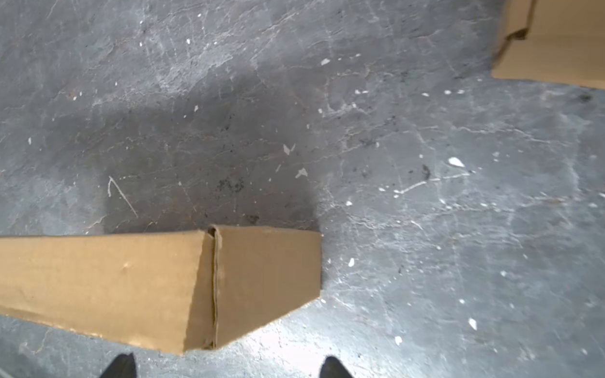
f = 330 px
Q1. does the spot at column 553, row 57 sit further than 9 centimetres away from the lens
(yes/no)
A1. yes

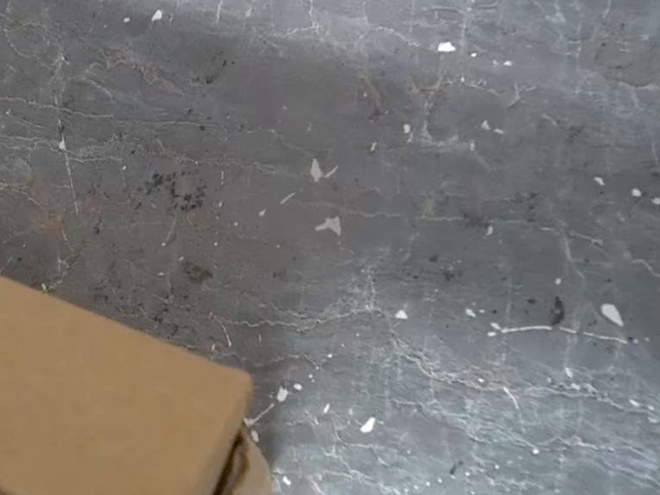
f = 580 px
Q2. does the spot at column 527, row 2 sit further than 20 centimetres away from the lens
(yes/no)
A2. yes

